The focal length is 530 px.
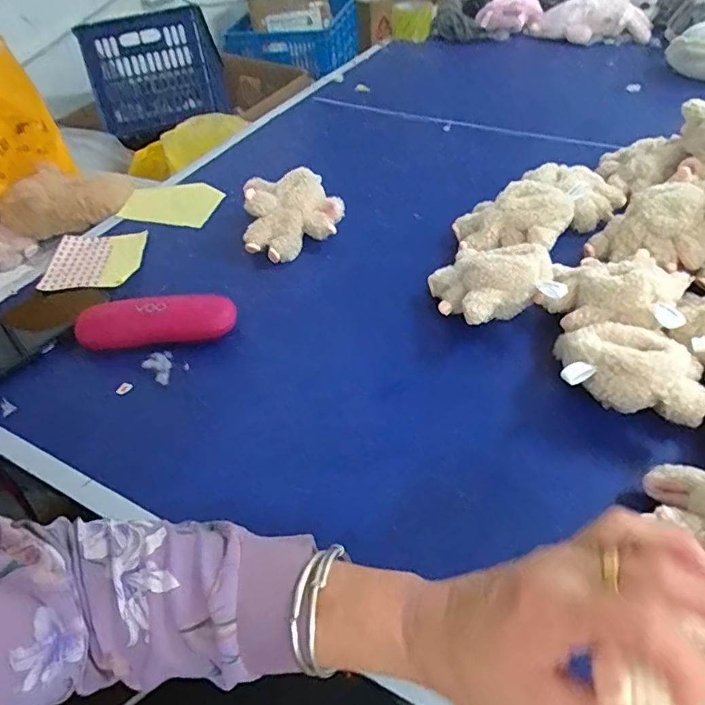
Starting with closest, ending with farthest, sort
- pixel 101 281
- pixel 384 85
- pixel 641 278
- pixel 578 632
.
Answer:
pixel 578 632
pixel 641 278
pixel 101 281
pixel 384 85

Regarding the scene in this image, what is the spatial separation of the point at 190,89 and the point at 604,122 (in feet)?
4.046

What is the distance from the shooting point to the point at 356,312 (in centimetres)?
54.5

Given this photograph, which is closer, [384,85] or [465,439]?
[465,439]

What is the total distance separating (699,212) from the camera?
19.81 inches

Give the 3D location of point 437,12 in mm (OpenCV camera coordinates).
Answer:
(186, -750, 1177)

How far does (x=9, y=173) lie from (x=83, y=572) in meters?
0.575

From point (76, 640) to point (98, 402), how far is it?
0.238 metres

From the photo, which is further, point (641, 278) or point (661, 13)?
point (661, 13)

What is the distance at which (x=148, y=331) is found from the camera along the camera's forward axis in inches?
19.94

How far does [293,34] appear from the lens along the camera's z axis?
2047 millimetres

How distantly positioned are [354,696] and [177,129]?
3.619ft

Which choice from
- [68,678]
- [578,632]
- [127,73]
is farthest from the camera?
[127,73]

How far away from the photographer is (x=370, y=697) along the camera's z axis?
0.423 m

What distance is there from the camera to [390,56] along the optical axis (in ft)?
3.620

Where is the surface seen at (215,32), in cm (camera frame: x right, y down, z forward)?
(-55.3, -129.1, 215.6)

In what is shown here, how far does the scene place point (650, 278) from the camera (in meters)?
0.454

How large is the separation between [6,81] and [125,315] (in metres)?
0.307

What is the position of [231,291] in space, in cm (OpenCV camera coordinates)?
(-12.9, -6.5, 56.8)

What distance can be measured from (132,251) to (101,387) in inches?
8.02

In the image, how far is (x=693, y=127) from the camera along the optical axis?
62.3 centimetres

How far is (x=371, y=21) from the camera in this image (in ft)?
7.783

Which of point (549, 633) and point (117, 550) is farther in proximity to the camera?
point (117, 550)
